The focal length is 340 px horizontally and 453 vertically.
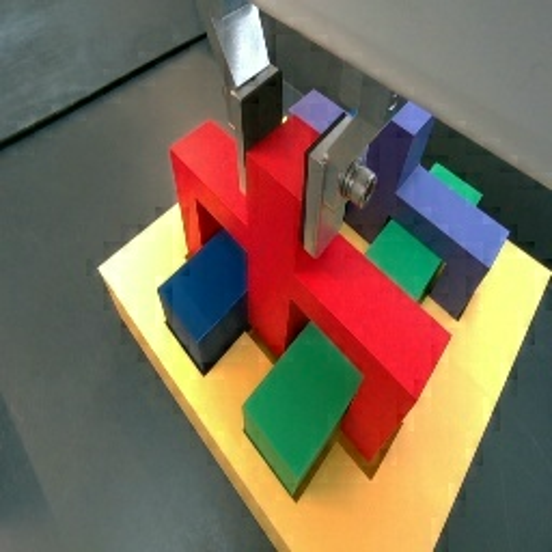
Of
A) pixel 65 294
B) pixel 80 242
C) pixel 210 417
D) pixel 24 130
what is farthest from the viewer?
pixel 24 130

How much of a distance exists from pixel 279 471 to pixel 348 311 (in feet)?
0.234

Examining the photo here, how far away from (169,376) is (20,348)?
14.3 centimetres

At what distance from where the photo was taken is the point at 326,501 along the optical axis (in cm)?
17.0

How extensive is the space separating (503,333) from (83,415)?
29.0 centimetres

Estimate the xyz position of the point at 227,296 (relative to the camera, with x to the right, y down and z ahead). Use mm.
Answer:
(-24, 9, 189)

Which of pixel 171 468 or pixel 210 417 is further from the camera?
pixel 171 468

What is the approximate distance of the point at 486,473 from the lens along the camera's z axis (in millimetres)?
230

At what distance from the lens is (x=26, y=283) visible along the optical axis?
0.285 metres

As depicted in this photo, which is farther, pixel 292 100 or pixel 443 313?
pixel 292 100

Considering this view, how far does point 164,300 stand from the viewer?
0.187 metres

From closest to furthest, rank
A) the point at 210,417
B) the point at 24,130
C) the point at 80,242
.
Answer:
the point at 210,417
the point at 80,242
the point at 24,130

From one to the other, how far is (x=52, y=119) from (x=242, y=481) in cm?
38.2

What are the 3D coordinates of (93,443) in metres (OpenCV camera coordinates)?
(-0.121, 0.086, 0.229)

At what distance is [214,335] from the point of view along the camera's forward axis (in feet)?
0.609

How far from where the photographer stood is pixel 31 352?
257 millimetres

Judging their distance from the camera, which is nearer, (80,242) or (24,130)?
(80,242)

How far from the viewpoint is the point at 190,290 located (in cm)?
19.0

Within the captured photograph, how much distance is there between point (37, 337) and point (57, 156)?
168 millimetres

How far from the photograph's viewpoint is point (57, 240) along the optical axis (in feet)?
1.005

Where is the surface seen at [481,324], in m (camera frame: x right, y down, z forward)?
(0.140, 0.024, 0.220)

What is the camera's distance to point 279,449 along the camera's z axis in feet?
0.503

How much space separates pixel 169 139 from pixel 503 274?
332mm
